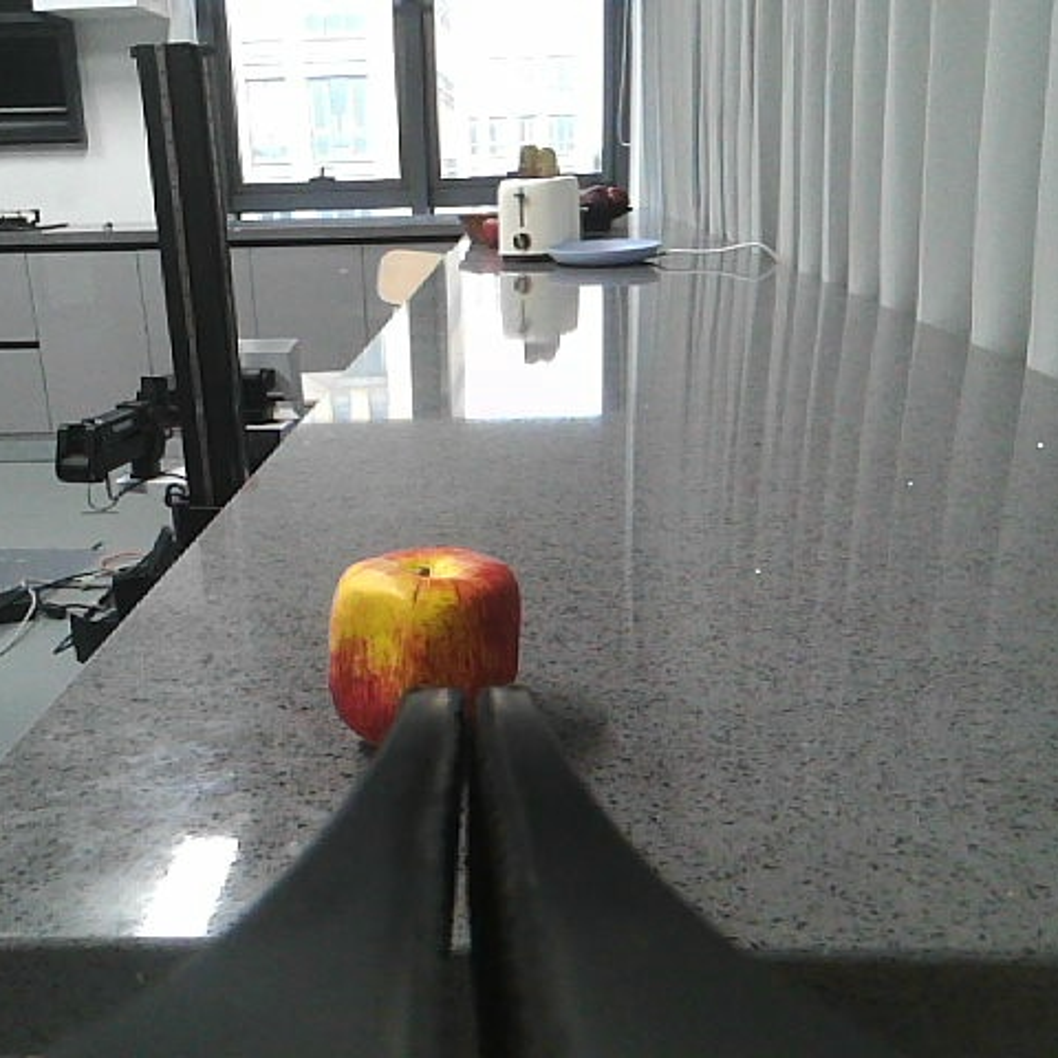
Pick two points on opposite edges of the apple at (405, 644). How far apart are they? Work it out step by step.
Real size ~ 6.6 cm
Endpoints: (329, 644), (519, 644)
Apparent size = 519 - 329 = 190 px
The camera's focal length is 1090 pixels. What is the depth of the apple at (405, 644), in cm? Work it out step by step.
Depth = focal length * real size / apparent size = 1090 * 6.6 / 190 = 37.9 cm
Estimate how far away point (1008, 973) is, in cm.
28.4
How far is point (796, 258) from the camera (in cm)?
197.0
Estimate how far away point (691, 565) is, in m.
0.562
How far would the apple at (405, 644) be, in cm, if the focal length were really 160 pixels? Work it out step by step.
Depth = focal length * real size / apparent size = 160 * 6.6 / 190 = 5.6 cm
